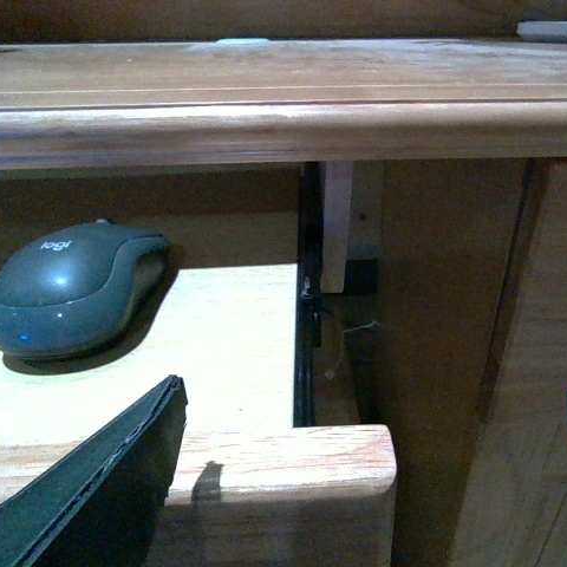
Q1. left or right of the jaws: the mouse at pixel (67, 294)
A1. left

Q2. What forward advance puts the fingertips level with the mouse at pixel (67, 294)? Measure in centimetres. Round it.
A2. 7

